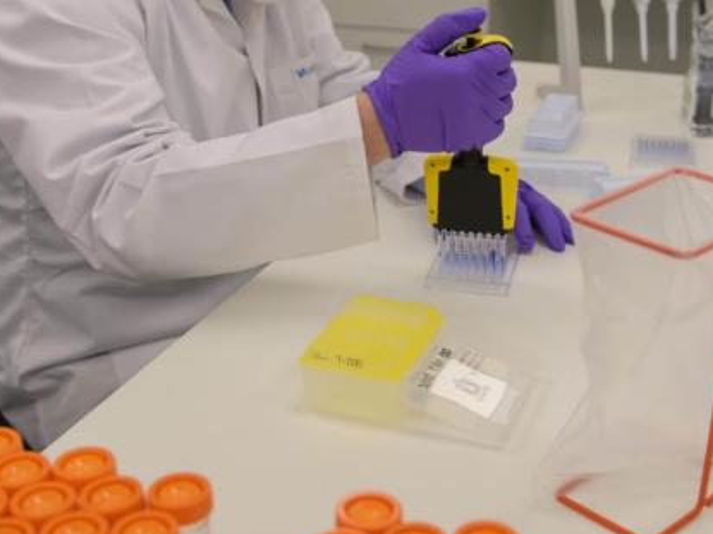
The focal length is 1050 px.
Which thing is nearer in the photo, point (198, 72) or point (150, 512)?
point (150, 512)

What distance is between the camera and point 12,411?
1.36 m

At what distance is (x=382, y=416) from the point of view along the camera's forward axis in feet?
3.10

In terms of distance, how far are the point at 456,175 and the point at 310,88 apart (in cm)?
48

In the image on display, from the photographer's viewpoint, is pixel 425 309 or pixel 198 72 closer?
pixel 425 309

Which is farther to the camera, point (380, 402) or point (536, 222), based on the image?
point (536, 222)

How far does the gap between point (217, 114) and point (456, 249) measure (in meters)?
0.38

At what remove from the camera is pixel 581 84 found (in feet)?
6.15

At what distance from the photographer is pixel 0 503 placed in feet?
2.10

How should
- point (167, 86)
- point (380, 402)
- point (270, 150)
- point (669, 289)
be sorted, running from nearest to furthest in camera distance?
point (669, 289) < point (380, 402) < point (270, 150) < point (167, 86)

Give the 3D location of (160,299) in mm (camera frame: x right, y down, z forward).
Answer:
(-237, 39, 1274)

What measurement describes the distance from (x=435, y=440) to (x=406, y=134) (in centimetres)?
38

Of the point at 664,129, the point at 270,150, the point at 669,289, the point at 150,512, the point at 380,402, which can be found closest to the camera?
the point at 150,512

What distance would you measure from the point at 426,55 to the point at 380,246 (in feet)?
0.82

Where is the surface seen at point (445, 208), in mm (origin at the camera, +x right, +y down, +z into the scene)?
(100, -66, 1178)

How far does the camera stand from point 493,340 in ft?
3.53

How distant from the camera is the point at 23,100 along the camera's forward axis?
3.73 ft

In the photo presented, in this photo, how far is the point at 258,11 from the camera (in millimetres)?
1460

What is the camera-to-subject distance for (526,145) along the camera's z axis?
5.31 feet

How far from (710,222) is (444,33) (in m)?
0.48

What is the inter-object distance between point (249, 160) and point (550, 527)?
1.63 ft

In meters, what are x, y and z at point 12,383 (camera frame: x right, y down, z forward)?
(-0.43, 0.15, 1.32)

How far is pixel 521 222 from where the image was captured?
127 cm
